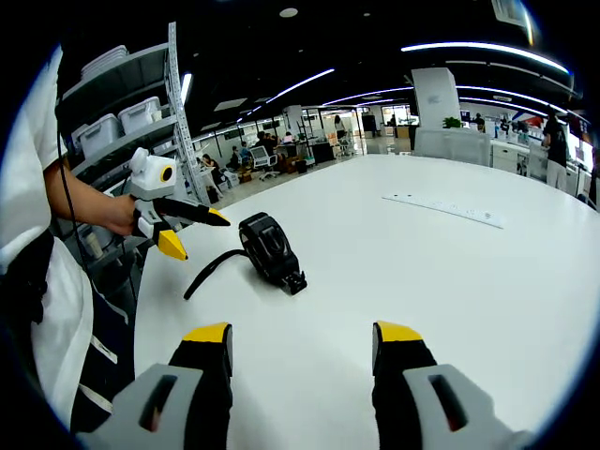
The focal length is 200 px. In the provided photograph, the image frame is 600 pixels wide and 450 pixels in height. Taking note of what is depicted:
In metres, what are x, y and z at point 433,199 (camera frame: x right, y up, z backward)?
(0.295, 0.073, -0.378)

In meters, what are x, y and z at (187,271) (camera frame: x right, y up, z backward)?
(-0.225, -0.078, -0.334)

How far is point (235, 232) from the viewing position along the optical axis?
44.4cm

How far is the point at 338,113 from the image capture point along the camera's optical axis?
16.084ft

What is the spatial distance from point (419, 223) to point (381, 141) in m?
5.345

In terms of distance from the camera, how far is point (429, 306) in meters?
0.167

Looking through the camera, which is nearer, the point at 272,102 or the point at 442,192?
the point at 442,192

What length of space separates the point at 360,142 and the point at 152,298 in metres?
5.528

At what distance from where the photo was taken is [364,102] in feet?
15.333

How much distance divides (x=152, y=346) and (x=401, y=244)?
0.389 meters

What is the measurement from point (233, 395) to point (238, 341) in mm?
65

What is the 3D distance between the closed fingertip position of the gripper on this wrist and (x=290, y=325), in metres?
0.080

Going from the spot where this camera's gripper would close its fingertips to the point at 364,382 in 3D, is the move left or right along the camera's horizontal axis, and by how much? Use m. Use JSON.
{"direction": "right", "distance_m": 0.045}

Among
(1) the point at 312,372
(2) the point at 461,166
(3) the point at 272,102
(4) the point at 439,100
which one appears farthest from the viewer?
(3) the point at 272,102

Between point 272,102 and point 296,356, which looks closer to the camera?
point 296,356

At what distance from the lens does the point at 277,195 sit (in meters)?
0.631

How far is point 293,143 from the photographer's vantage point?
491.9 cm

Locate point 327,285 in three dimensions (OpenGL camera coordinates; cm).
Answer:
(2.9, -6.6, -23.6)

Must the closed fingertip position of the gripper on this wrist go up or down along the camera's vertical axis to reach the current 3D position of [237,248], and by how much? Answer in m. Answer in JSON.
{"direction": "up", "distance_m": 0.028}

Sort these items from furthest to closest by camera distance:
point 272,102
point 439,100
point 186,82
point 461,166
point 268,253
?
point 272,102 → point 439,100 → point 186,82 → point 461,166 → point 268,253

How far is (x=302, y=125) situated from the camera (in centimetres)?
507.1

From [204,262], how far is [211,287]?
9.2cm

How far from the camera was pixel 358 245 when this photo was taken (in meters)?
0.297

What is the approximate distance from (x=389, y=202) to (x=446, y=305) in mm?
288

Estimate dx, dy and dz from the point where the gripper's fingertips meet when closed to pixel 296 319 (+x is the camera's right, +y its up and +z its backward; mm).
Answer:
(-12, -33, -74)

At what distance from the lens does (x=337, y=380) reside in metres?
0.129
